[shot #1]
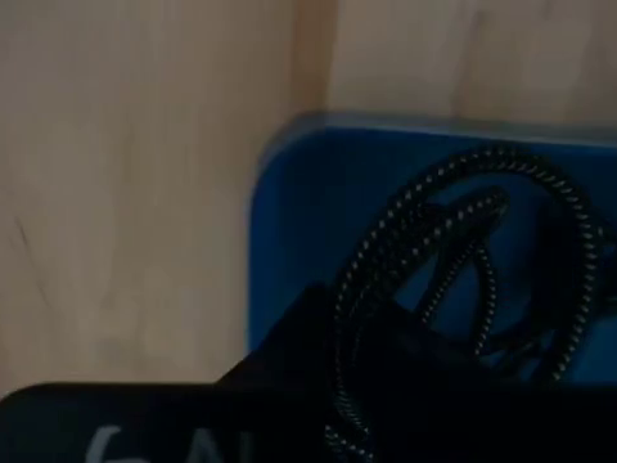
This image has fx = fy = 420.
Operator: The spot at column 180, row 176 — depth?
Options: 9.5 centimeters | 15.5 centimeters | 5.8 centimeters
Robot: 15.5 centimeters
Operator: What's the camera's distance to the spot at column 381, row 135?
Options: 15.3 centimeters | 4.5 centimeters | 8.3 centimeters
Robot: 15.3 centimeters
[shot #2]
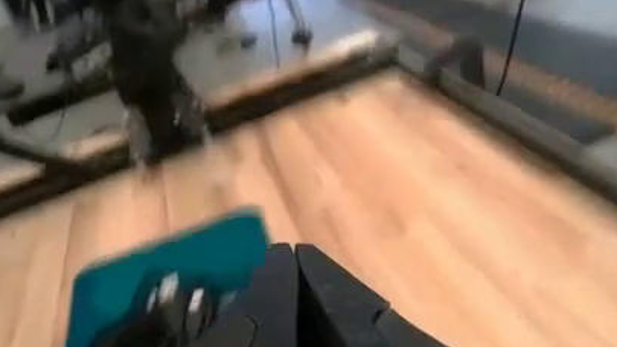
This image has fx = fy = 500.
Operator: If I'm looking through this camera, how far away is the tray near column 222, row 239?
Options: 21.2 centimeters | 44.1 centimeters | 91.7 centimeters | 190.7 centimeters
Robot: 44.1 centimeters
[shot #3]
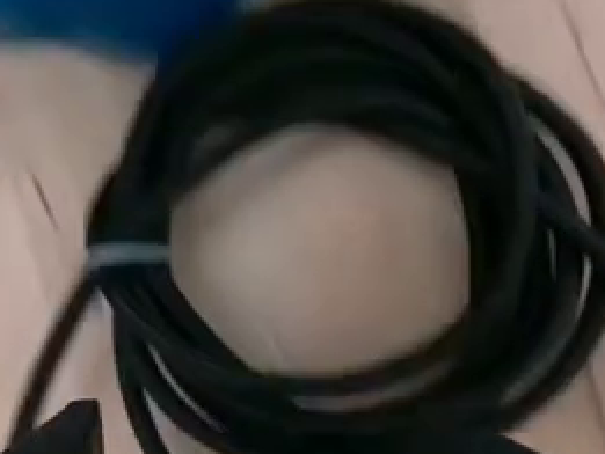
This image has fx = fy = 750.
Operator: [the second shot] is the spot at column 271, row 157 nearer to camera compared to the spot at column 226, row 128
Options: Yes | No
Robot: Yes
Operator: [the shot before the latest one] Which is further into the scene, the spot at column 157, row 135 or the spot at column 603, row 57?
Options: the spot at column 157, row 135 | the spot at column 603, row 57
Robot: the spot at column 603, row 57
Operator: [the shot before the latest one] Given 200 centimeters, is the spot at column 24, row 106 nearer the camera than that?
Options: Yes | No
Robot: Yes
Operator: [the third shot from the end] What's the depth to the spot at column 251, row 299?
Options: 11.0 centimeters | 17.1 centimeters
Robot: 17.1 centimeters
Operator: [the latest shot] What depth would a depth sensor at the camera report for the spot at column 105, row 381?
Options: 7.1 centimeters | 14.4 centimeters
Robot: 14.4 centimeters
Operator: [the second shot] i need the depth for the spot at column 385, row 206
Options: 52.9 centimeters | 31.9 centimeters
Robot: 52.9 centimeters
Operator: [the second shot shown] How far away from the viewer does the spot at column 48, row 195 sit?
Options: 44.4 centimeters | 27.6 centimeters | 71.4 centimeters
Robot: 71.4 centimeters
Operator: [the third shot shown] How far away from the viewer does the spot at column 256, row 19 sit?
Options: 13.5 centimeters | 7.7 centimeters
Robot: 13.5 centimeters
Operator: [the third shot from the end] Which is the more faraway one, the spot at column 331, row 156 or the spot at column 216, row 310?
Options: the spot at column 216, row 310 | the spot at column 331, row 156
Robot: the spot at column 216, row 310
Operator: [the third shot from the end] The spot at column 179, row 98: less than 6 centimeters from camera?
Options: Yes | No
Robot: No
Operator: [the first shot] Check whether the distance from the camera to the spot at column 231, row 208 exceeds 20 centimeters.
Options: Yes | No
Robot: No
